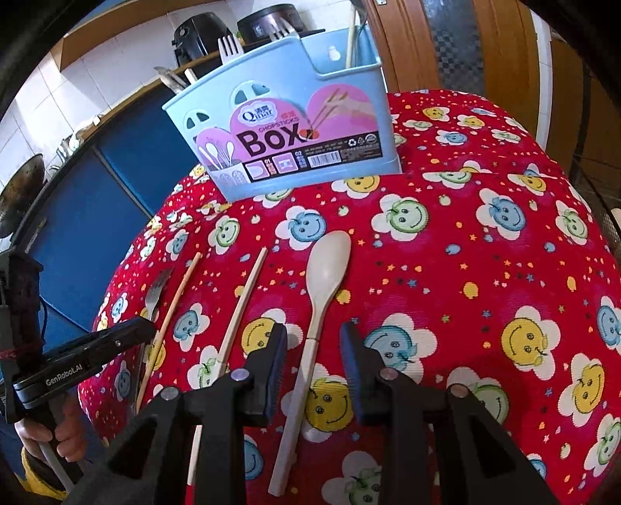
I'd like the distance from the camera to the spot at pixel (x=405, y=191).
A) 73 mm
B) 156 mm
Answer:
B
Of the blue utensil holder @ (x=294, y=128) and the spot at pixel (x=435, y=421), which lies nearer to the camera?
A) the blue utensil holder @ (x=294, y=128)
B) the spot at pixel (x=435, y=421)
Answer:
B
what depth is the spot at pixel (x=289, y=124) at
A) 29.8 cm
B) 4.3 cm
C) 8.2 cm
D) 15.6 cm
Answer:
D
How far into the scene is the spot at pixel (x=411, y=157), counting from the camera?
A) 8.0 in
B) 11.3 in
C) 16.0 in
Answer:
A
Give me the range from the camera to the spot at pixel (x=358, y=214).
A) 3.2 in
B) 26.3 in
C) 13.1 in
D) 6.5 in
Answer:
D
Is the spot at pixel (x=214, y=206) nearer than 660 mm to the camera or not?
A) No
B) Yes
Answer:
B
